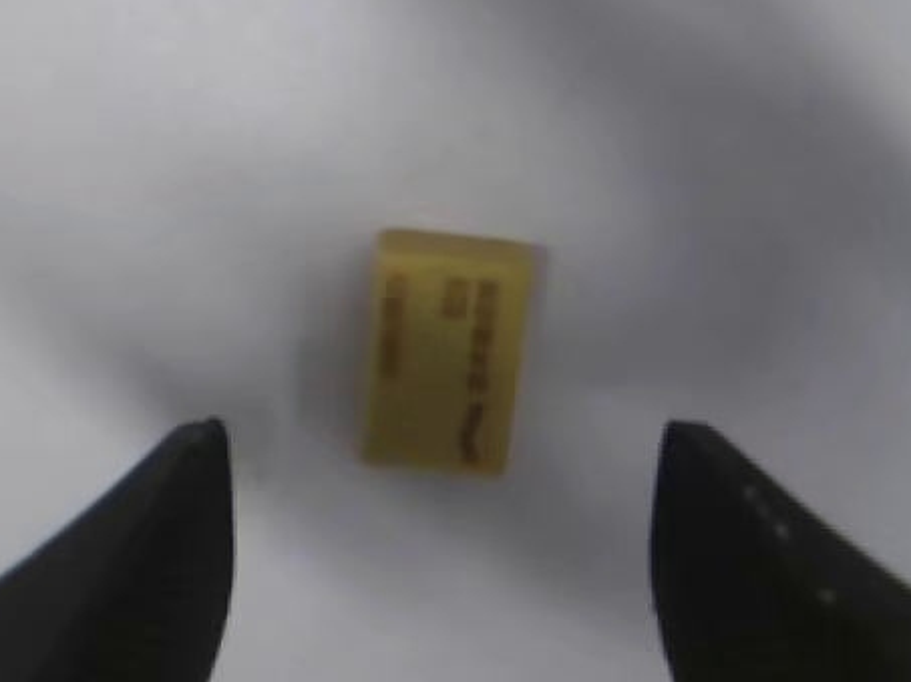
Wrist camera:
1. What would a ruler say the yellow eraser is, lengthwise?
34 mm
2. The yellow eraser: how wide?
21 mm
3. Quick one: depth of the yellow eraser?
137 mm
